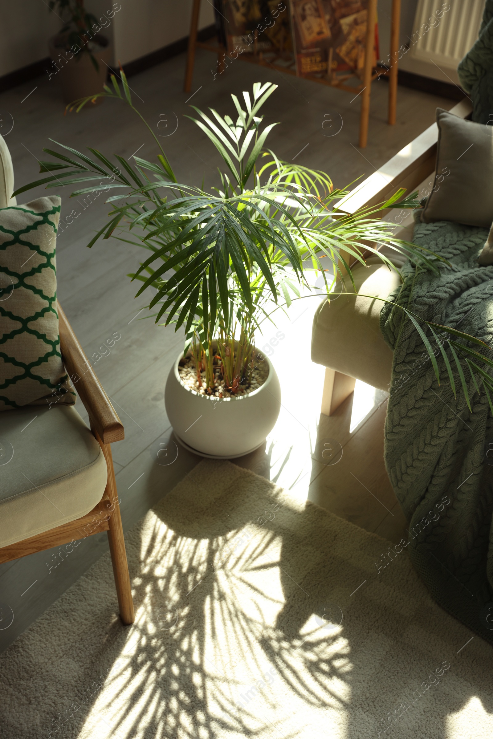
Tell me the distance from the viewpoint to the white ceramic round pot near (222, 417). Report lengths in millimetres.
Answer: 2623 millimetres from the camera.
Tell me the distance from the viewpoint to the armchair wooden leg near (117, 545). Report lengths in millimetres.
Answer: 2310 millimetres from the camera.
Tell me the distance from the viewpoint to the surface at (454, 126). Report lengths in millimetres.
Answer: 2721 millimetres from the camera.
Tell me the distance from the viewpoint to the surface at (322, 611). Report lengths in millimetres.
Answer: 2471 millimetres from the camera.
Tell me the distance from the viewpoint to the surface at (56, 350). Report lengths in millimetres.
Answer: 2293 millimetres from the camera.
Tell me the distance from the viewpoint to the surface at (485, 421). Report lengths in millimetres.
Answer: 2396 millimetres from the camera.
